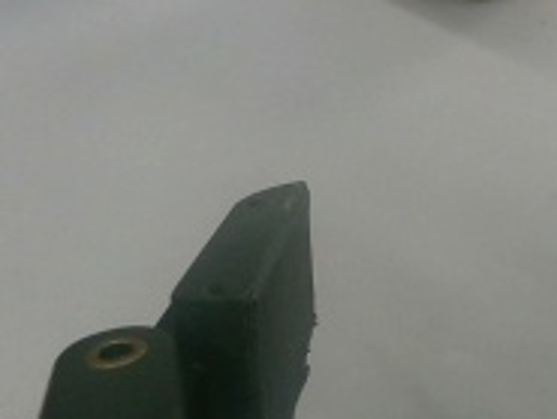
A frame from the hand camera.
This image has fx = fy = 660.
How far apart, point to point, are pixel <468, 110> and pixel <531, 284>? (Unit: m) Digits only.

0.066

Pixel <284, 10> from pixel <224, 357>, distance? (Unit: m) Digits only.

0.187

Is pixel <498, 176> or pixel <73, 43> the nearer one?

pixel <498, 176>

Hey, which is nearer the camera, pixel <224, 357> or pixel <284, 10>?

pixel <224, 357>

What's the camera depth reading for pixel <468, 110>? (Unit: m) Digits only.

0.201

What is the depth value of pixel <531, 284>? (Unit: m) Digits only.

0.159

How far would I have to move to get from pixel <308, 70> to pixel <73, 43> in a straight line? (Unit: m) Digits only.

0.078

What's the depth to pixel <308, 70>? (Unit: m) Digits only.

0.218

